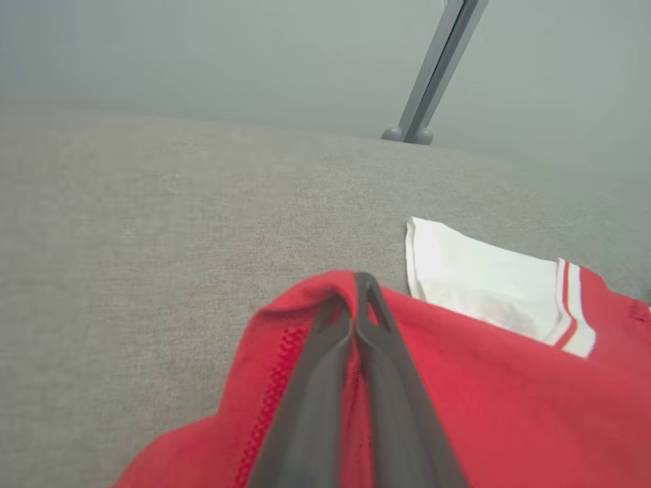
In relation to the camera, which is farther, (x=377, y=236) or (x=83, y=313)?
(x=377, y=236)

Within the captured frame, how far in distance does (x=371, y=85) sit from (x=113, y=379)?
0.58 m

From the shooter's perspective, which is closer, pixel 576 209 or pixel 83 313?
pixel 83 313

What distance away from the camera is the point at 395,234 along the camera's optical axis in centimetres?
23.3

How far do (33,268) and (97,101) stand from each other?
447 mm

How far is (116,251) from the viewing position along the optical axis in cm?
18.2

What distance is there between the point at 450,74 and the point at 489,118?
0.15m

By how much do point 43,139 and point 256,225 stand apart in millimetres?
162

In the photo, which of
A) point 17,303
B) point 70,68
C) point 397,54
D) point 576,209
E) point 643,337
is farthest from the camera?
point 397,54

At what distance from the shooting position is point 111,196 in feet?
0.69

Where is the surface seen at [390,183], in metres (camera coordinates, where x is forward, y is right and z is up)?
(0.282, 0.056, 0.051)

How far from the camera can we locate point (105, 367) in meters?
0.14

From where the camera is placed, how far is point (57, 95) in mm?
491

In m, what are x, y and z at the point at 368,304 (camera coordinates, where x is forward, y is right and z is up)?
(0.090, 0.012, -0.017)

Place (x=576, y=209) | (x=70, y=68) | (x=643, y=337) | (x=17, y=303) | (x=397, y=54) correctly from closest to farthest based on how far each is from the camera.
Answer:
(x=17, y=303) → (x=643, y=337) → (x=576, y=209) → (x=70, y=68) → (x=397, y=54)

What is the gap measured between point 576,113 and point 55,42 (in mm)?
946

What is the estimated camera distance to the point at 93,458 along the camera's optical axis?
0.12 metres

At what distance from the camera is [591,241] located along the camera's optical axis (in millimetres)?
285

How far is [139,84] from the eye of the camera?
0.51 m

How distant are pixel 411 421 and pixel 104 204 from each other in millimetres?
212

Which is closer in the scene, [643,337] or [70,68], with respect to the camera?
[643,337]

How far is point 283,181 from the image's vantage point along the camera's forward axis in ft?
0.83

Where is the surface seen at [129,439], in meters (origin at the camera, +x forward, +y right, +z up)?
(0.126, -0.074, -0.074)
